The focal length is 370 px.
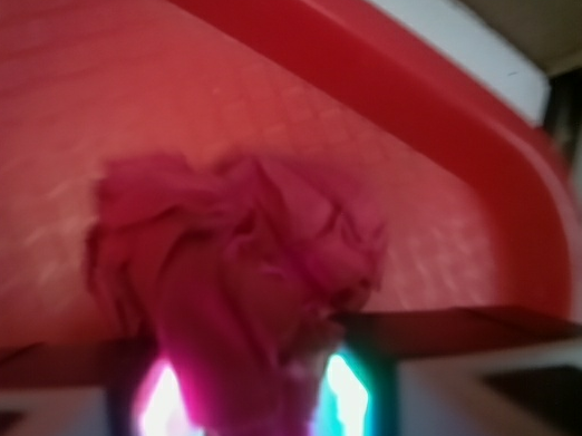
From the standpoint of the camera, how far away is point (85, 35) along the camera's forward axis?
8.7cm

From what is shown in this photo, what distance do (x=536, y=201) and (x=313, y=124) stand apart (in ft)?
0.24

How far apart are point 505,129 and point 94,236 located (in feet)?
0.37

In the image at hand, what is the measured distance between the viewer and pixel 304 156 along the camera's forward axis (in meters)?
0.10

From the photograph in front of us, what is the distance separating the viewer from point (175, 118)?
0.09m

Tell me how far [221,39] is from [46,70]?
0.150ft

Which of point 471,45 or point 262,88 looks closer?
point 262,88

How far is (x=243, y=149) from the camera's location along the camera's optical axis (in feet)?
0.32

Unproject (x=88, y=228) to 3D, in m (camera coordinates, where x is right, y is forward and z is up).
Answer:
(-0.048, 0.082, -0.002)

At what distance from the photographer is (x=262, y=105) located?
0.335 ft

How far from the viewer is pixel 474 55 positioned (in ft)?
0.46

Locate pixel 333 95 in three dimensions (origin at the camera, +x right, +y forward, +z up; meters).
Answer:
(0.012, 0.109, 0.035)

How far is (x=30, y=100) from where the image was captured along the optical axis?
0.266 ft

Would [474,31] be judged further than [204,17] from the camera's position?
Yes

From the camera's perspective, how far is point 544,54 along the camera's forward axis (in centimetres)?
14.2

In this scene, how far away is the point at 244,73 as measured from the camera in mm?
101

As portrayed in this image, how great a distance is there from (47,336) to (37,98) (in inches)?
2.25

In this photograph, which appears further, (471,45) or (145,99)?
(471,45)

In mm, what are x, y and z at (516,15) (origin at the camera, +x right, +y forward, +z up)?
(81, 132, 72)

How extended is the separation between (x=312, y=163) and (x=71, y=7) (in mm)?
75
